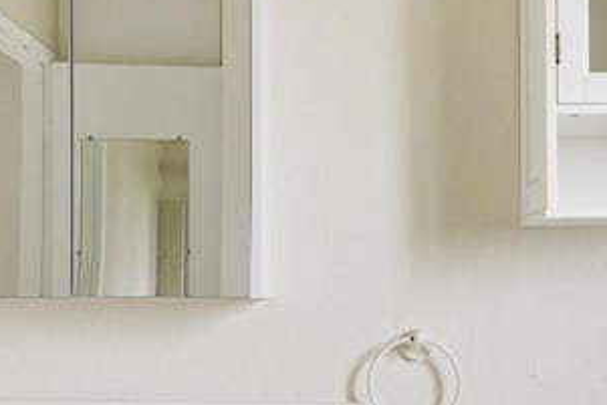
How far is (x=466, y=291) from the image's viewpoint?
138 cm

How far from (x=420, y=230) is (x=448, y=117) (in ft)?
0.57

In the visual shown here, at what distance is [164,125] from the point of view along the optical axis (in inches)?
52.1

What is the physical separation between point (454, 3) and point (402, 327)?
49 cm

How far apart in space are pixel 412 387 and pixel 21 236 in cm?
61

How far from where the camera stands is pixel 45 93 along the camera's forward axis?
1337 millimetres

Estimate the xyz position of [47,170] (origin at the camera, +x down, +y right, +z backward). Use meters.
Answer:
(-0.04, -0.36, -1.33)

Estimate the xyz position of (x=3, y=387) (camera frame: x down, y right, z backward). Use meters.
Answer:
(0.28, -0.45, -1.38)

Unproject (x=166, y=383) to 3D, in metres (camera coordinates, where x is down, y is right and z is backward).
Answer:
(0.27, -0.21, -1.37)

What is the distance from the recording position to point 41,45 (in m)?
1.34

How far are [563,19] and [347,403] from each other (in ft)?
2.03

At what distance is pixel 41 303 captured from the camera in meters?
1.39

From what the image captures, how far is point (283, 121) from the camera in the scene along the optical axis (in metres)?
1.40

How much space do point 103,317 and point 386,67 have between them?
0.56 metres

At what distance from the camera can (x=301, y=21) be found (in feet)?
4.62

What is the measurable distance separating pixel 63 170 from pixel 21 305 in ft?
0.74

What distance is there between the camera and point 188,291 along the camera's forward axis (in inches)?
51.5

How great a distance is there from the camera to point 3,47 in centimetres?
135
